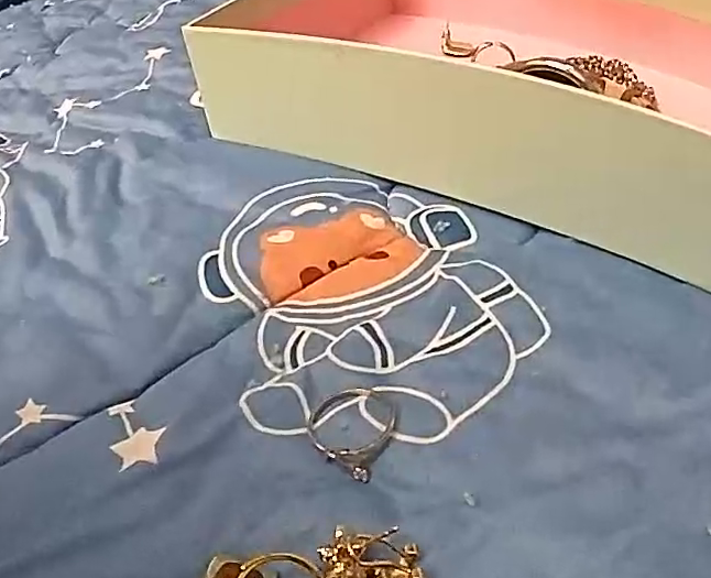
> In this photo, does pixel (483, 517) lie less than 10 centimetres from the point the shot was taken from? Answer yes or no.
No
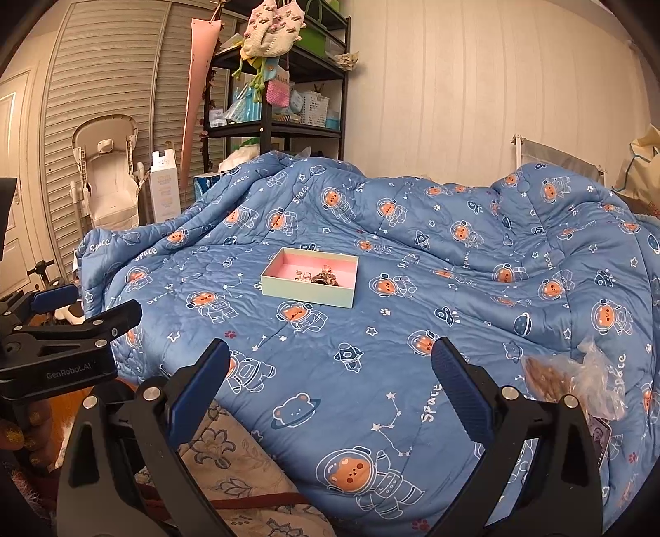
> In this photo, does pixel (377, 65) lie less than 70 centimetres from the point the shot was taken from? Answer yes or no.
No
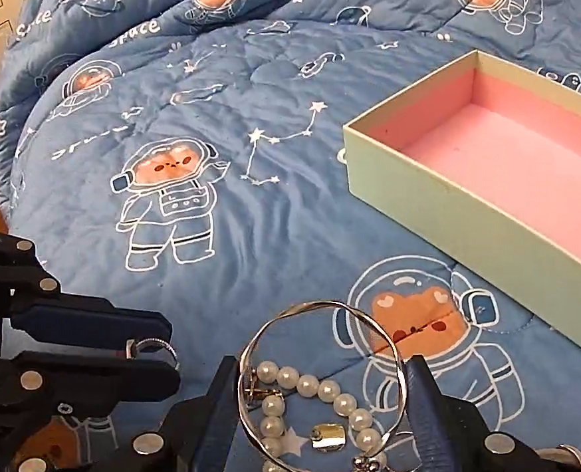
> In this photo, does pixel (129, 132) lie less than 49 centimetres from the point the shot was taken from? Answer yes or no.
Yes
